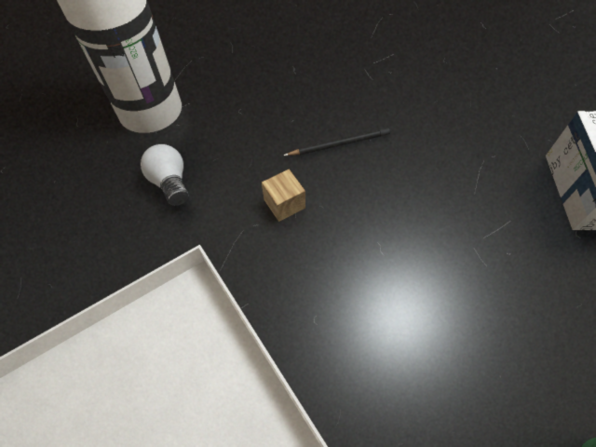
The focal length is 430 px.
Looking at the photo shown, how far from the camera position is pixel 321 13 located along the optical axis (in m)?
0.714

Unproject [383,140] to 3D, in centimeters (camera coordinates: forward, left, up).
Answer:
(57.0, -11.2, 11.0)

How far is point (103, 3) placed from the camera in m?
0.431

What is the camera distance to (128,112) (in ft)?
1.819

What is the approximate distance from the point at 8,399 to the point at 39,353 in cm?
4.6

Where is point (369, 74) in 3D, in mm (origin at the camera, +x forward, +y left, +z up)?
(636, -105, 220)

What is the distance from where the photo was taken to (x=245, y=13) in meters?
0.718

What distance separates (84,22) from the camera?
0.447 metres

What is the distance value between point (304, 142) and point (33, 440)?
1.413 ft

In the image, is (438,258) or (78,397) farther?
(438,258)

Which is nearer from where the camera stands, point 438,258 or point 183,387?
point 183,387

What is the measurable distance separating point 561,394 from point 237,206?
38.5cm

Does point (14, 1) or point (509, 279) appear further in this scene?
point (14, 1)

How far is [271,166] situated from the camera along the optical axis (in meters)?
0.552

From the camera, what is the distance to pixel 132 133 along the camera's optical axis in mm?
586

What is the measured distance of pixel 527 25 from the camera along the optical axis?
2.252 feet

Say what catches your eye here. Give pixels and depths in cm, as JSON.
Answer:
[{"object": "bulb", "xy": [165, 172], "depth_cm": 50.0}, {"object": "cube", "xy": [284, 195], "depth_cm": 48.4}]

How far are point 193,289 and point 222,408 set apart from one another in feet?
0.413
